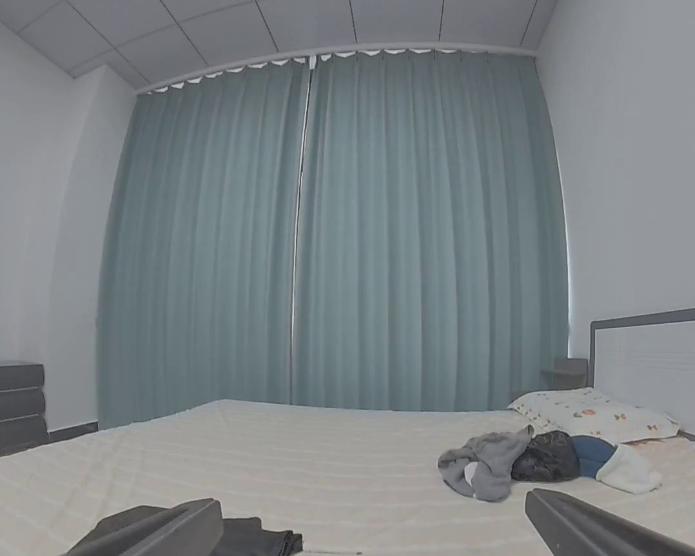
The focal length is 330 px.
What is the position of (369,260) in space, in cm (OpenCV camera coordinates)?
(12.9, -10.6, 201.4)

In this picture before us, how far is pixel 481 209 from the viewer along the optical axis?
1.966 metres

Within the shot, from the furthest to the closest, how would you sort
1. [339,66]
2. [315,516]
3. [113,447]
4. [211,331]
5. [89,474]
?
[339,66], [211,331], [113,447], [89,474], [315,516]

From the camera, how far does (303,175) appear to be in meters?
2.188

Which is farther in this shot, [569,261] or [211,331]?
[211,331]

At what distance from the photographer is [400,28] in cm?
211.1

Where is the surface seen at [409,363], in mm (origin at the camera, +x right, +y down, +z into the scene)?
(361, 489, 1866)

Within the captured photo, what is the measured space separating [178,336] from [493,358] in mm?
2033

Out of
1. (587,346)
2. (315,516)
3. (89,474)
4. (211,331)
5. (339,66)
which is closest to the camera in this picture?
(315,516)

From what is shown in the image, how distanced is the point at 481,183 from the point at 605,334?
1148mm

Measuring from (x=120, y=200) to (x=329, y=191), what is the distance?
1757mm

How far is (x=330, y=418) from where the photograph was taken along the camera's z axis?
1.349 metres

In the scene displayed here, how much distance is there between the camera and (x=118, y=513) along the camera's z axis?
42.4 centimetres

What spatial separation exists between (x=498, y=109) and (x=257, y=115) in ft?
5.522

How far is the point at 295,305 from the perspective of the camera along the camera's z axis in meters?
2.030

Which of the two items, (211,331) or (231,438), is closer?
(231,438)

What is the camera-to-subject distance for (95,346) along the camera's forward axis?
86.80 inches

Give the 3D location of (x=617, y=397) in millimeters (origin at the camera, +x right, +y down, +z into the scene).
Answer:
(1190, 480, 1140)

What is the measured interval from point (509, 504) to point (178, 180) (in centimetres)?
269.8

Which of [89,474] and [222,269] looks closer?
[89,474]

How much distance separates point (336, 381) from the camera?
6.257 ft

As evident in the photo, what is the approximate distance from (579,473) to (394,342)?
132.8cm

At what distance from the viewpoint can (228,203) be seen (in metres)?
2.241
